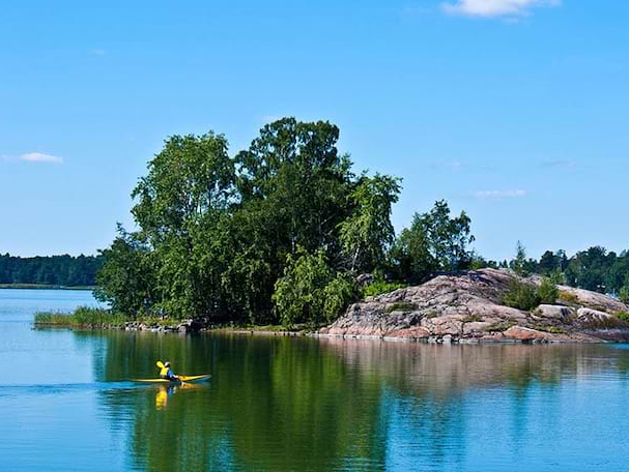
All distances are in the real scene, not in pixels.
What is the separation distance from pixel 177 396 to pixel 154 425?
8597 mm

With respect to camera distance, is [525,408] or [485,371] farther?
[485,371]

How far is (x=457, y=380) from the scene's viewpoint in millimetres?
59646

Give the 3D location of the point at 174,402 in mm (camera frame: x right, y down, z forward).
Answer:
(-7003, 8327, 50718)

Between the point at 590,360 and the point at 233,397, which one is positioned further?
the point at 590,360

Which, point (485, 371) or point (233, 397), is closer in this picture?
point (233, 397)

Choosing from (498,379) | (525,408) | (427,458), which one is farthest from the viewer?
(498,379)

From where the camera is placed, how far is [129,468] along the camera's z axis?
118 feet

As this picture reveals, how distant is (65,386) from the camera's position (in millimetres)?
54936

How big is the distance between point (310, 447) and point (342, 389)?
1589 cm

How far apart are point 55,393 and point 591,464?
2814 centimetres

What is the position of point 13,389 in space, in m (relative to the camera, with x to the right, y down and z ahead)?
(-15.78, 8.08, 53.23)

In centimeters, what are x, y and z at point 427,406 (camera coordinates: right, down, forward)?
(556, 839, 4978)

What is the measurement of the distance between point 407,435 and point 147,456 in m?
11.0

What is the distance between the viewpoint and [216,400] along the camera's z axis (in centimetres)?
5121

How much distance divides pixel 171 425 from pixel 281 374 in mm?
19311

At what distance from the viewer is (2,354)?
72.7 metres

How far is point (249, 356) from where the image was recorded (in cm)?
7442

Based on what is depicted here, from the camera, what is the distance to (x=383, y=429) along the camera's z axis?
43546 millimetres

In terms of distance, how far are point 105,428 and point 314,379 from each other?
19128 millimetres

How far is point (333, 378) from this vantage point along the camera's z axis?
2369 inches

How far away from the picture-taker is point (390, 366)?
6669 cm

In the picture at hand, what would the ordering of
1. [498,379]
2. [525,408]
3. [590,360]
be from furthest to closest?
[590,360] → [498,379] → [525,408]
